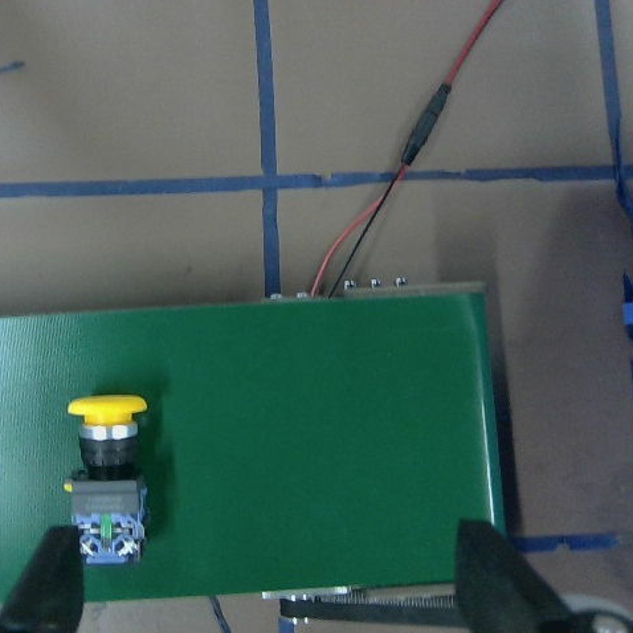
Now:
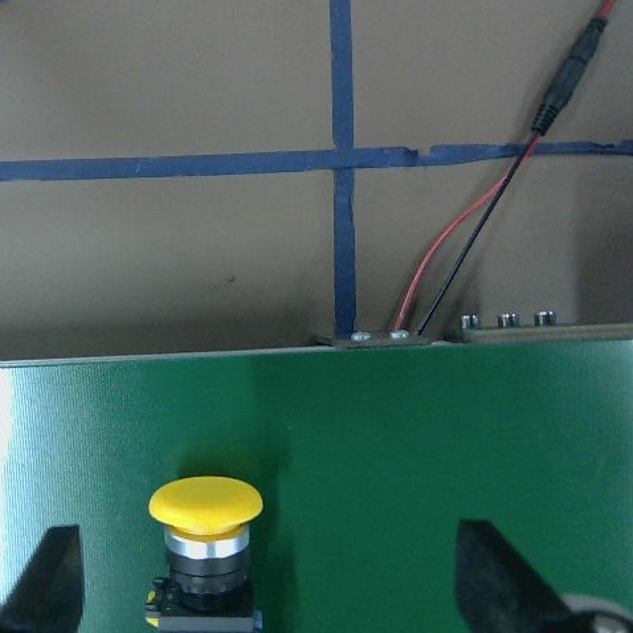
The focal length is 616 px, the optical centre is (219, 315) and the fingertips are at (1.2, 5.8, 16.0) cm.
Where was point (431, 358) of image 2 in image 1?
[303, 308]
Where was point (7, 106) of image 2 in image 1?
[22, 143]
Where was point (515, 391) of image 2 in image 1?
[371, 331]
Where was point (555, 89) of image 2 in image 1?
[416, 133]
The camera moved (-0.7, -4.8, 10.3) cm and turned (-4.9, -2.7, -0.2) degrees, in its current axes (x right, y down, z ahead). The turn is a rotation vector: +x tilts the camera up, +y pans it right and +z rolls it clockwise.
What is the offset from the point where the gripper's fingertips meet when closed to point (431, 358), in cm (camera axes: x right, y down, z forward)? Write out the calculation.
In image 1: (303, 308)
Lens distortion: small
With the camera's turn undone = (303, 308) rotated by (4.9, 2.7, 0.2) degrees = (333, 255)
Parallax in y = 255 − 358 = -103 px
Pixels from centre = 255 − 315 = -60 px
Depth = (focal length × move down − pixels from centre × move ahead) / parallax = (616 × (-4.8) − (-60) × 10.3) / (-103) = (-2956.8 − (-618)) / (-103) = -2338.8 / (-103) = 22.7 cm
Right of the camera = (x − centre x) × depth / focal length = (431 − 219) × 22.7 / 616 = 7.8 cm
Down from the camera = (y − centre y) × depth / focal length = (358 − 315) × 22.7 / 616 = 1.6 cm
Offset = (right, down, depth) − fingertips = (7.8, 1.6, 22.7) − (1.2, 5.8, 16.0) = (6.6, -4.2, 6.7) cm
Between the fingers? no
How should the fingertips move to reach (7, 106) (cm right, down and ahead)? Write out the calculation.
In image 1: (22, 143)
Lens distortion: small
With the camera's turn undone = (22, 143) rotated by (4.9, 2.7, 0.2) degrees = (49, 87)
Parallax in x = 49 − 7 = 42 px
Pixels from centre = 49 − 219 = -170 px
Depth = (focal length × move right − pixels from centre × move ahead) / parallax = (616 × (-0.7) − (-170) × 10.3) / 42 = (-431.2 − (-1751)) / 42 = 1319.8 / 42 = 31.4 cm
Right of the camera = (x − centre x) × depth / focal length = (7 − 219) × 31.4 / 616 = -10.8 cm
Down from the camera = (y − centre y) × depth / focal length = (106 − 315) × 31.4 / 616 = -10.7 cm
Offset = (right, down, depth) − fingertips = (-10.8, -10.7, 31.4) − (1.2, 5.8, 16.0) = (-12.0, -16.5, 15.4) cm
Between the fingers? no
